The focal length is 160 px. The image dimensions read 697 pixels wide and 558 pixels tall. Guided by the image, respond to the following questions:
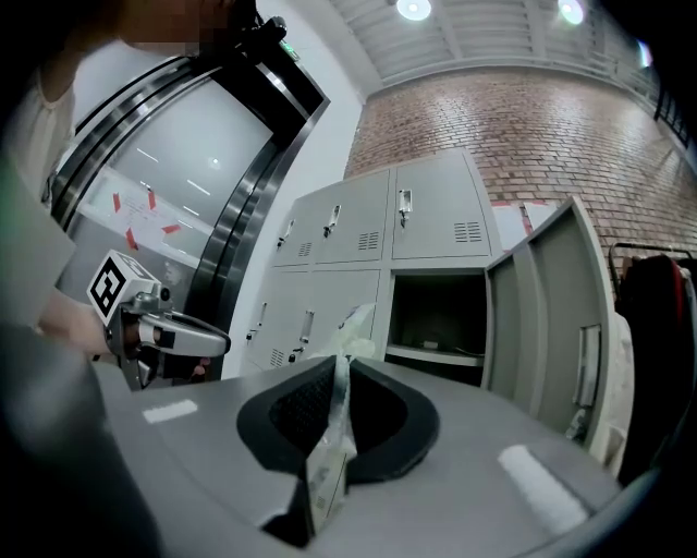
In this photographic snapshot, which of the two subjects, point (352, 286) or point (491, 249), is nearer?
point (491, 249)

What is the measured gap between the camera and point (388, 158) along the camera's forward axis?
1.24m

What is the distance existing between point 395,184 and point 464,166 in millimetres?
257

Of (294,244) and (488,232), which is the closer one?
(488,232)

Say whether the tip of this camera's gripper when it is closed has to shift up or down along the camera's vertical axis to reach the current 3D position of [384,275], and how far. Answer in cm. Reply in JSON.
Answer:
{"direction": "up", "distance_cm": 5.7}

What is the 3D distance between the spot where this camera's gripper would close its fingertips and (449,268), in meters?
0.38

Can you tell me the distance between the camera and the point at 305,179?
3.333 ft

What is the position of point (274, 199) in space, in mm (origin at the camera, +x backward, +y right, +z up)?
(-822, -404, 425)

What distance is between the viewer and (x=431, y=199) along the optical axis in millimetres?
461

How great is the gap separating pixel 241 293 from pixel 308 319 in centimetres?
38.6

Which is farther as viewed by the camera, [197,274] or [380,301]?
[197,274]

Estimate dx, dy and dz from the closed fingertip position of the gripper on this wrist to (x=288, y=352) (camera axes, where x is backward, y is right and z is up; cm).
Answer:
(-42.7, -20.5, -21.6)

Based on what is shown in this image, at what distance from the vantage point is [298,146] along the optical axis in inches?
37.33

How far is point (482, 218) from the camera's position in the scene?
1.191 feet

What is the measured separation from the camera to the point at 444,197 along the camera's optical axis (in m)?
0.44

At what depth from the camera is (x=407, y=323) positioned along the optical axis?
2.258 ft

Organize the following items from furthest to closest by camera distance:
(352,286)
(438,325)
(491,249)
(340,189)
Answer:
(340,189) → (438,325) → (352,286) → (491,249)

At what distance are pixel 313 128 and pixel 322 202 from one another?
0.93m

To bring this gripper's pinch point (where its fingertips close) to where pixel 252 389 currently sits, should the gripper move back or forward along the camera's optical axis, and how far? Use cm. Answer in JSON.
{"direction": "back", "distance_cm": 5.3}

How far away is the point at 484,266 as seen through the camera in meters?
0.33

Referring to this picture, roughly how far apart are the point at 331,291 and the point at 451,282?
1.234ft

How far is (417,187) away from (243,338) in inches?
37.48

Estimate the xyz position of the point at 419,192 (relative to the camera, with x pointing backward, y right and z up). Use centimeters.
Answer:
(-49.2, 24.1, 28.2)

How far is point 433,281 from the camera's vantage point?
466 millimetres

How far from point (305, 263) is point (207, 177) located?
78.2 centimetres

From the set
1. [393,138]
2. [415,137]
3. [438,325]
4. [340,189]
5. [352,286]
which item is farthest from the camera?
[393,138]

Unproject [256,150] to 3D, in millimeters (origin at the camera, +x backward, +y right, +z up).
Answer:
(-894, -636, 875)
